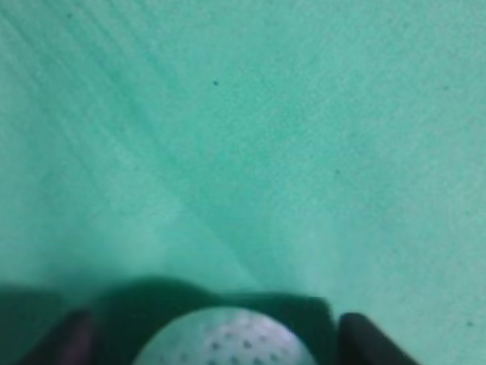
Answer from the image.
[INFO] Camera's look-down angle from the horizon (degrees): 89
